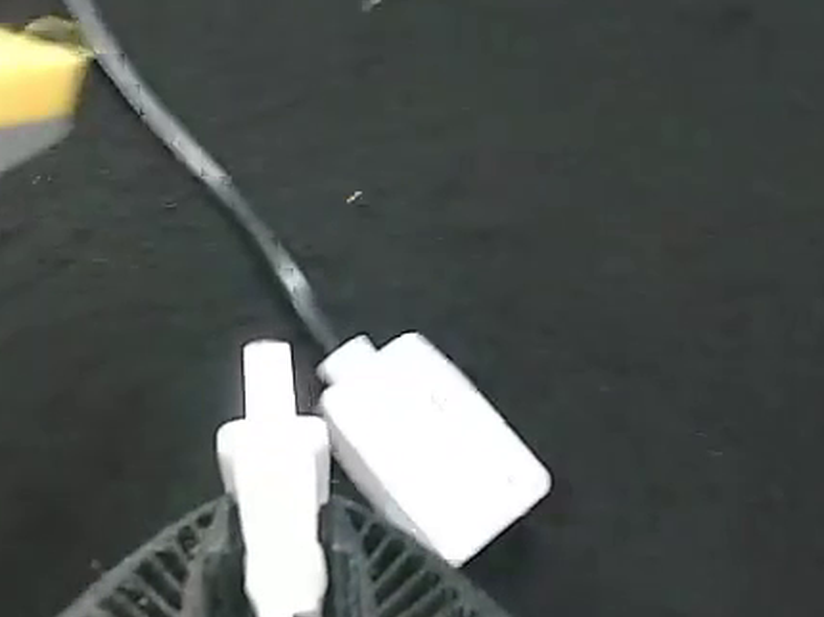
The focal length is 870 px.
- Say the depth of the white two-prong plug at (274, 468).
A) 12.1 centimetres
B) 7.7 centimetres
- A)
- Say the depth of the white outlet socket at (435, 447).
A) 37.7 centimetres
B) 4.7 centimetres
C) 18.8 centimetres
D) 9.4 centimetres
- C)
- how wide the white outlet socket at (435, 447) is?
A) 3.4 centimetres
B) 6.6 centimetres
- A)
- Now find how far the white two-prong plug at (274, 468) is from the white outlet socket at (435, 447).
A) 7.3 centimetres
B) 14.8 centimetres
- A)
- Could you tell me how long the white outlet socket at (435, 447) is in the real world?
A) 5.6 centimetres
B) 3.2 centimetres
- A)
